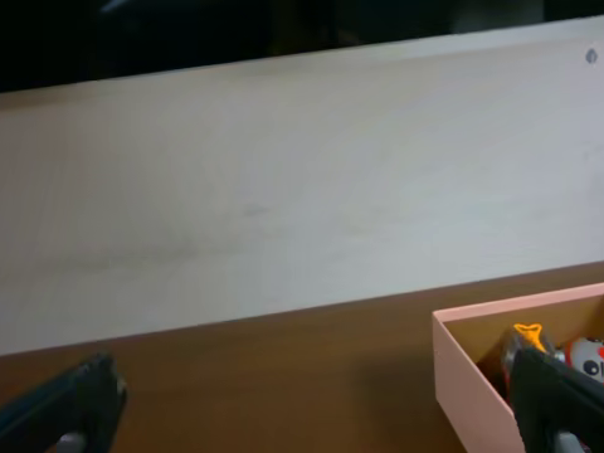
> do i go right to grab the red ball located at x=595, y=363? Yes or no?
yes
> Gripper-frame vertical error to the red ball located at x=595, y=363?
20.3 cm down
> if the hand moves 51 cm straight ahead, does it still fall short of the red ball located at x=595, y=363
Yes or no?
no
